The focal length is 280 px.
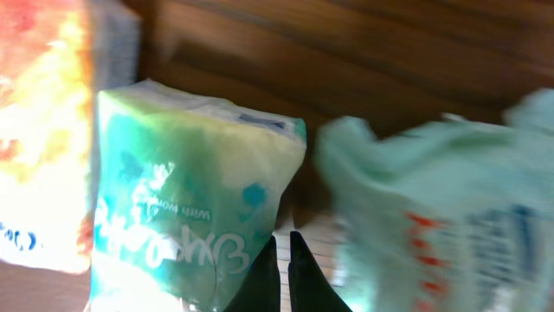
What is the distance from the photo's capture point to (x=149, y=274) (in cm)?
7.2

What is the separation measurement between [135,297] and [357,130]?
0.079 meters

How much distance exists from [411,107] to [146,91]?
81mm

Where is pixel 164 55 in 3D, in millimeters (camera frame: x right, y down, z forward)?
(-34, -31, 87)

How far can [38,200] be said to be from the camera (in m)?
0.072

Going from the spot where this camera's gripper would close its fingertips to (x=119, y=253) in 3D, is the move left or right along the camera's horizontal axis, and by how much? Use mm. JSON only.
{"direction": "left", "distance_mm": 40}

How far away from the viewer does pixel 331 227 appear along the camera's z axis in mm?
103

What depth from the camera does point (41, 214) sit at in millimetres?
72

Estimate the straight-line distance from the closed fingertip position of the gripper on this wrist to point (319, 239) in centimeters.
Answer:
2.0

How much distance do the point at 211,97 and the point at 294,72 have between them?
2.8 centimetres

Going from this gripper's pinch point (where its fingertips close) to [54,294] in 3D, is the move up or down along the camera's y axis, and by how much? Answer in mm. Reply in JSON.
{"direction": "down", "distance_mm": 22}

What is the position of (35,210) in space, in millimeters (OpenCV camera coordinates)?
(-62, 14, 72)

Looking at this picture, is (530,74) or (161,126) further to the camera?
(530,74)

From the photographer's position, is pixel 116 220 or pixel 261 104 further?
pixel 261 104

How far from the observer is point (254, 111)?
9.0 cm

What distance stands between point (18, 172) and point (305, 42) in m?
0.086

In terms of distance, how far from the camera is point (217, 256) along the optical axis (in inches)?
2.86

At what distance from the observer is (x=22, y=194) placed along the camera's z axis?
0.235 feet

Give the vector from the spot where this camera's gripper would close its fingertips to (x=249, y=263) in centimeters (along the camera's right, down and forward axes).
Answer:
(-0.7, -0.5, -1.8)

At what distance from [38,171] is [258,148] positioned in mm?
56

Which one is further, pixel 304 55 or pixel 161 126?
pixel 304 55

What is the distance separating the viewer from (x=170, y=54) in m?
0.087

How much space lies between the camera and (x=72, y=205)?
72mm

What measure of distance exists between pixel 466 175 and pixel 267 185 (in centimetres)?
4.8

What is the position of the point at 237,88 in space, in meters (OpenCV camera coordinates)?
(-0.012, -0.021, 0.090)
